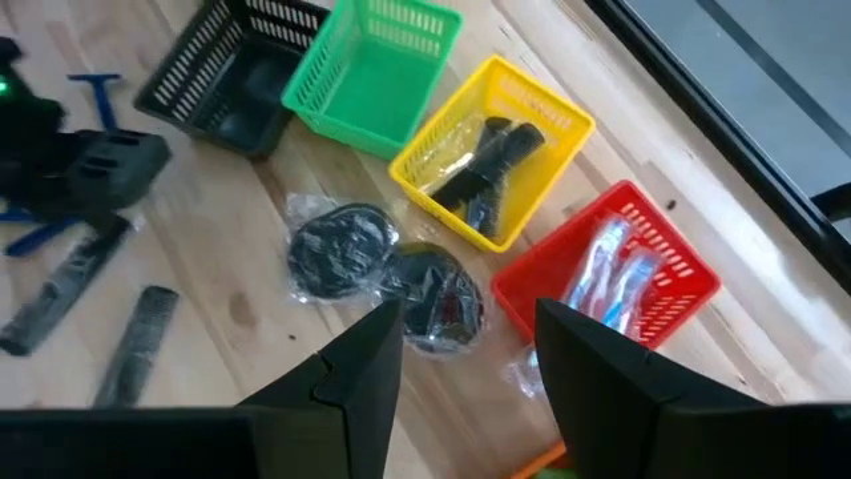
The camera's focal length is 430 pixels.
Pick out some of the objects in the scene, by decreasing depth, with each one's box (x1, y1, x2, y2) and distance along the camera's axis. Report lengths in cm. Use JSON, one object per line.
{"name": "green plastic basket", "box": [282, 0, 463, 160], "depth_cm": 43.4}
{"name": "black plastic basket", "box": [134, 0, 328, 160], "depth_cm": 41.9}
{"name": "yellow plastic basket", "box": [390, 56, 594, 253], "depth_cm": 40.0}
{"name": "clear plastic packet", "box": [419, 116, 545, 237], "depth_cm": 39.9}
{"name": "clear plastic packet", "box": [286, 194, 399, 302], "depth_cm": 36.6}
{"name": "red plastic basket", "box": [491, 181, 721, 349], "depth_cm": 35.4}
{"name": "clear plastic packet", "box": [379, 242, 487, 359], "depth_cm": 35.0}
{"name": "clear plastic packet", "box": [601, 247, 664, 338], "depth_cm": 34.1}
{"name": "clear plastic packet", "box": [562, 216, 632, 319], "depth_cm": 32.0}

